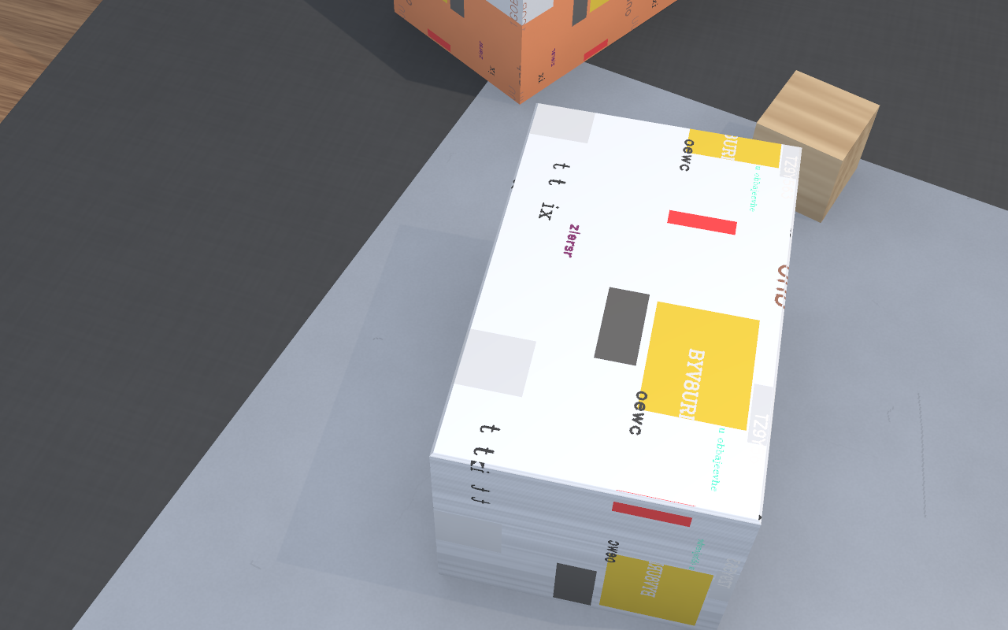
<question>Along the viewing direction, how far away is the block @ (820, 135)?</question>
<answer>38.8 cm</answer>
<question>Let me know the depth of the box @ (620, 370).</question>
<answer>28.8 cm</answer>
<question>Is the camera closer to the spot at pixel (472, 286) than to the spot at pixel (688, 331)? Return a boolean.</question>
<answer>False</answer>
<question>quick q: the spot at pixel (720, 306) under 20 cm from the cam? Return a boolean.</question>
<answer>False</answer>
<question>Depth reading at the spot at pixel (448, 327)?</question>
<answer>37.9 cm</answer>
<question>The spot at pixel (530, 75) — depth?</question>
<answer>43.1 cm</answer>
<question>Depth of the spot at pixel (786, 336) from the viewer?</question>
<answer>37.8 cm</answer>
